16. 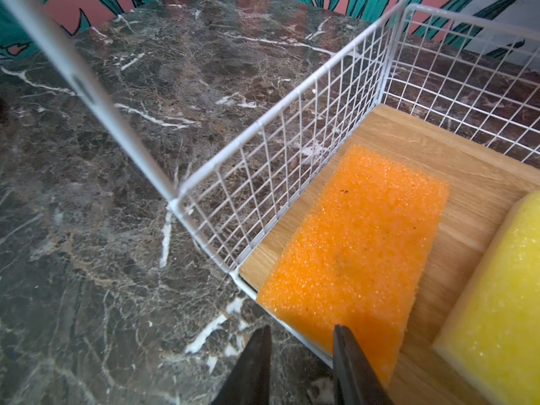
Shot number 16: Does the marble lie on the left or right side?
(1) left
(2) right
1
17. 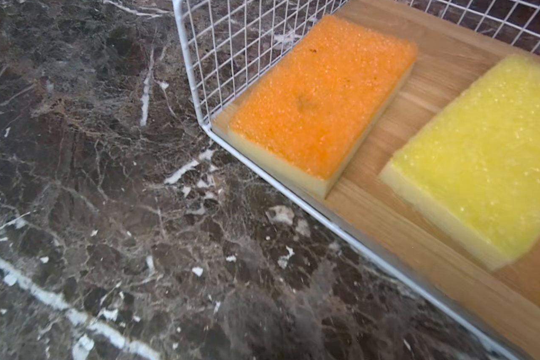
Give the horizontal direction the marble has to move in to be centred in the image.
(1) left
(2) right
2
